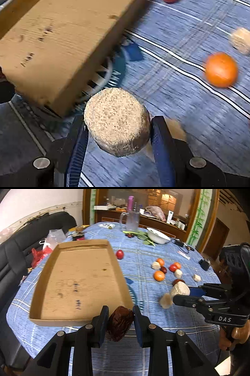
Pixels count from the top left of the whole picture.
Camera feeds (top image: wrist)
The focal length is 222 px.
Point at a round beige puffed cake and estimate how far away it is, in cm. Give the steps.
Location: (117, 122)
Opposite edges: (100, 92), (137, 152)
Size in the image = √((137 − 100)² + (152 − 92)²) = 70 px
True size ≈ 3.6 cm
Depth = focal length × true size / size in the image = 222 × 3.6 / 70 = 11.4 cm
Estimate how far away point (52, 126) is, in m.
0.215
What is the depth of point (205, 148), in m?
0.166
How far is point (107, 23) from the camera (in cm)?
29.8
